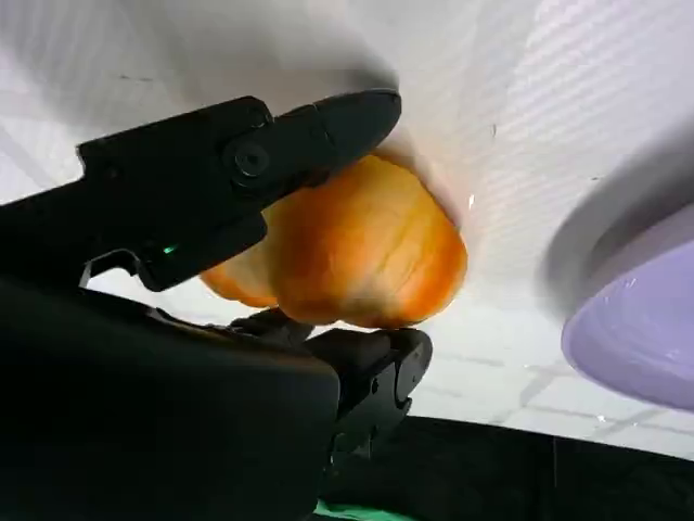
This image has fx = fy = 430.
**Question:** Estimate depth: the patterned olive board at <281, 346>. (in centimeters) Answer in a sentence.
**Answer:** I don't see the patterned olive board anywhere in the frame.

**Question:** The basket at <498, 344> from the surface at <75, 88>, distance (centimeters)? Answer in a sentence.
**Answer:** The camera can't see the basket from here.

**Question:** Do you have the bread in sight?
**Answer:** Yep

